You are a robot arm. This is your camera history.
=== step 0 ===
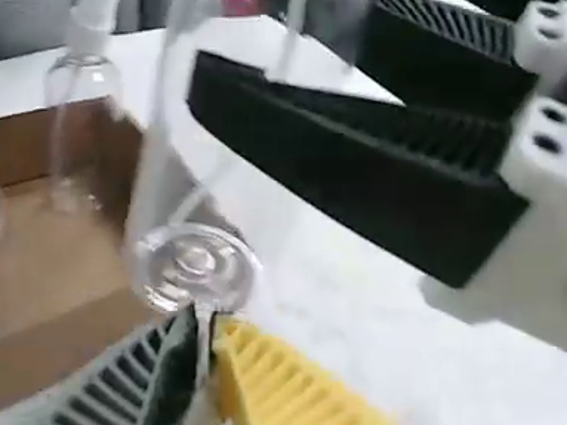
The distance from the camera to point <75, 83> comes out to 349 millimetres.
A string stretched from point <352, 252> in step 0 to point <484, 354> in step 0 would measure 93 millimetres.
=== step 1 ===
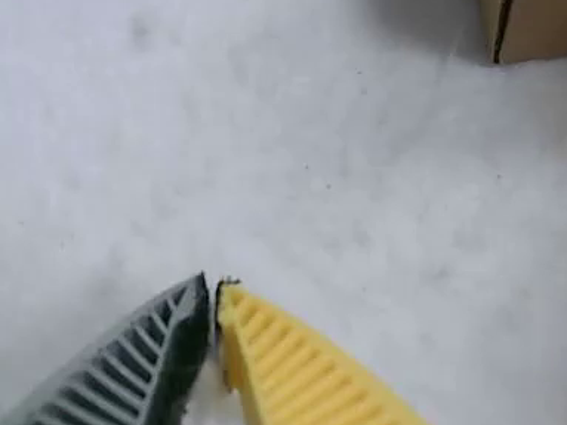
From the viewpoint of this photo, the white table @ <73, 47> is 217 millimetres away.
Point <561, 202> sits 173 millimetres from the camera.
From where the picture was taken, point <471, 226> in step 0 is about 122 millimetres away.
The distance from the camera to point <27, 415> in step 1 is 94 millimetres.
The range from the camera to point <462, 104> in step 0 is 179 millimetres.
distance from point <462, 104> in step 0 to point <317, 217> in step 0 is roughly 252 millimetres
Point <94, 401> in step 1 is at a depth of 97 millimetres.
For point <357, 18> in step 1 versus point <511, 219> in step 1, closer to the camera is point <511, 219> in step 1.
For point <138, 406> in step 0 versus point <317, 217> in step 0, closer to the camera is point <138, 406> in step 0.
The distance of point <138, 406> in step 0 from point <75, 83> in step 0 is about 284 millimetres.
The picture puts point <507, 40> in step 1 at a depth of 177 millimetres.
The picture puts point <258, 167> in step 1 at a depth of 189 millimetres.
